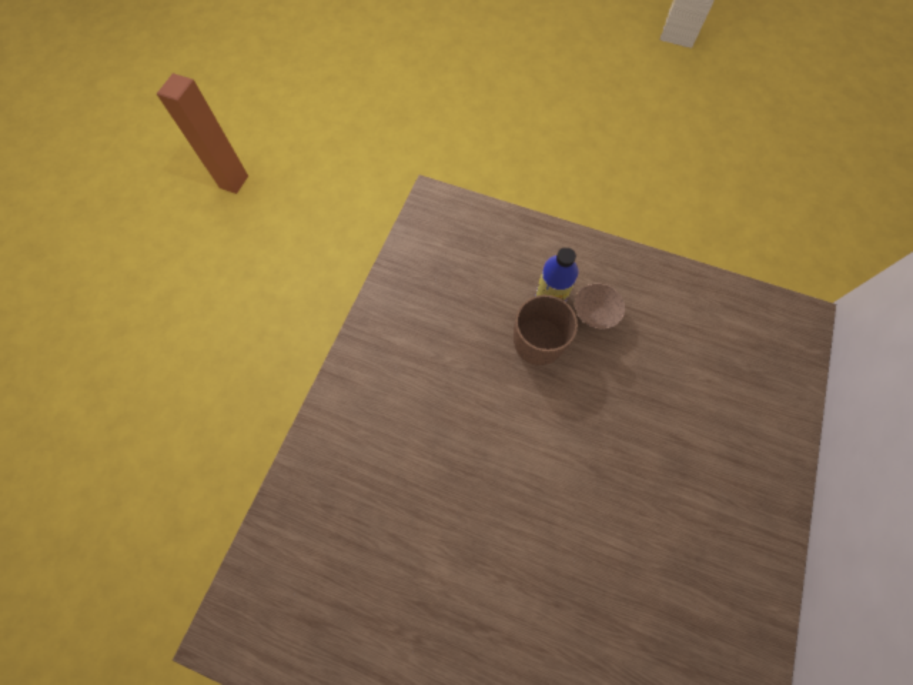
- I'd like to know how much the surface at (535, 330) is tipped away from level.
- ~0 deg
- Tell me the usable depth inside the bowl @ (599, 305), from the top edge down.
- ~36 millimetres
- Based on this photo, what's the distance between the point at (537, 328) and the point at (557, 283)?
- ~113 millimetres
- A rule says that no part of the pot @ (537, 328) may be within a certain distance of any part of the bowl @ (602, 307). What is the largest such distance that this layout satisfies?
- ~24 millimetres
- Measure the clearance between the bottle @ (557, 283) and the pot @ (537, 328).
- ~10 millimetres
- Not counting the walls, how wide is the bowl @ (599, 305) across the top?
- ~89 millimetres
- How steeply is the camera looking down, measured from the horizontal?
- ~68 deg
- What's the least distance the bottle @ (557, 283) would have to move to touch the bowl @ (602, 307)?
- ~12 millimetres
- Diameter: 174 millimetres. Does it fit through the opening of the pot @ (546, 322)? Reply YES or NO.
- NO
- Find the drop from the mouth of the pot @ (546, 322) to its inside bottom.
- ~80 millimetres
